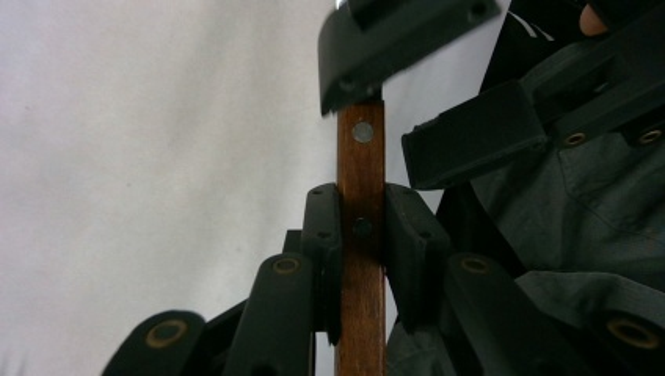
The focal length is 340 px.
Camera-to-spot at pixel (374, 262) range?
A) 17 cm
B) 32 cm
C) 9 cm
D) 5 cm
C)
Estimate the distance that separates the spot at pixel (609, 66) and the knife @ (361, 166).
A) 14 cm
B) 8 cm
B)
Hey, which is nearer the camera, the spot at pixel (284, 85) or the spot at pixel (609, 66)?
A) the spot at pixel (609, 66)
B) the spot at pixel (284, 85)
A)
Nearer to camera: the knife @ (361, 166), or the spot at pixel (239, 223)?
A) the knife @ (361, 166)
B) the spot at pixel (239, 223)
A)
